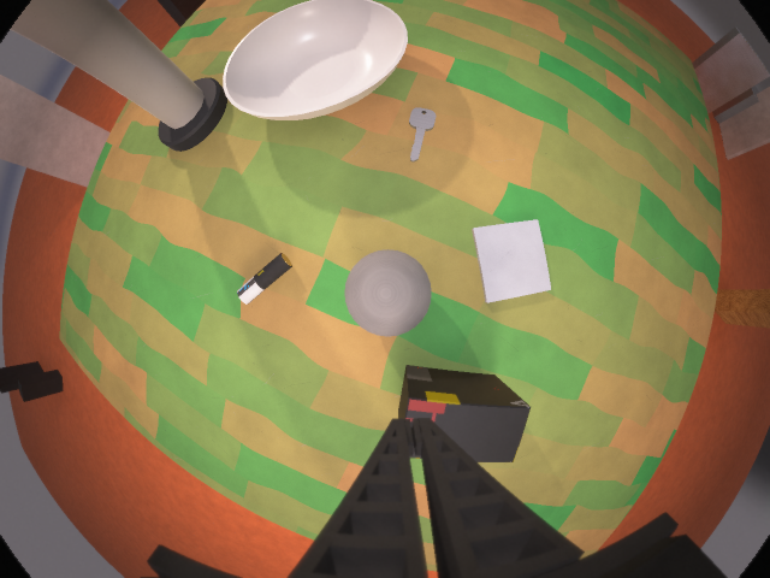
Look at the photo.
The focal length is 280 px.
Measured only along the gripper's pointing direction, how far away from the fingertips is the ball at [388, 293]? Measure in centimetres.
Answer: Approximately 6.7 centimetres.
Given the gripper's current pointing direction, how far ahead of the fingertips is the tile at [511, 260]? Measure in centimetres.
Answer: 11.6 centimetres from the fingertips.
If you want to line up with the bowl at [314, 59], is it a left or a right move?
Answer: Easy: left.
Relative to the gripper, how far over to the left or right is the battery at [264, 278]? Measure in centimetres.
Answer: 10.3 centimetres left, approximately.
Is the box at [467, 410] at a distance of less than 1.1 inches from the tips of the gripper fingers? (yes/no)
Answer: No.
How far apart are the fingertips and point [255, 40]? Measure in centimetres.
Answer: Something like 34.5 centimetres.
